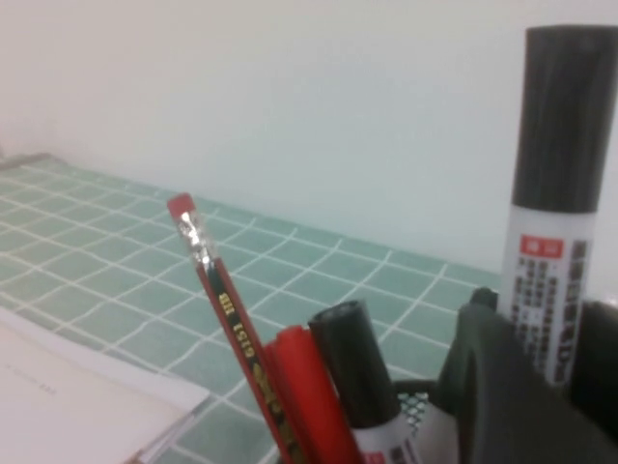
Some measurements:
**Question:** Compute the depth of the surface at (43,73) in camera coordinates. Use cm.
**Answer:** ~78.8 cm

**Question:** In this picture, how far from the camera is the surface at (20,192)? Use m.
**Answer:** ~0.740 m

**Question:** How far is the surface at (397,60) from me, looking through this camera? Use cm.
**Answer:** ~47.7 cm

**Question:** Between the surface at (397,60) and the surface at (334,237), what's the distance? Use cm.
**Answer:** ~18.1 cm

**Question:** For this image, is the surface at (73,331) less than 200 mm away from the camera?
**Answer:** no

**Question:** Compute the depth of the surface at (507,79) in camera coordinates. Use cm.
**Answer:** ~43.0 cm

